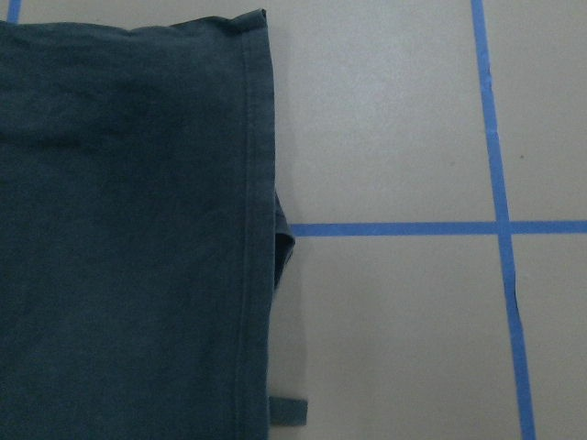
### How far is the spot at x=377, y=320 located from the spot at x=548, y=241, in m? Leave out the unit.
0.140

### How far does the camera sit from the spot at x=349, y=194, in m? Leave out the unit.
0.329

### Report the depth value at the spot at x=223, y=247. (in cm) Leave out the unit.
31.5

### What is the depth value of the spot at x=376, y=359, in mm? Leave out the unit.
298

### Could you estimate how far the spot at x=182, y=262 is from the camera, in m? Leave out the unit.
0.313

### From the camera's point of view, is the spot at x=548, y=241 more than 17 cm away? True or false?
true

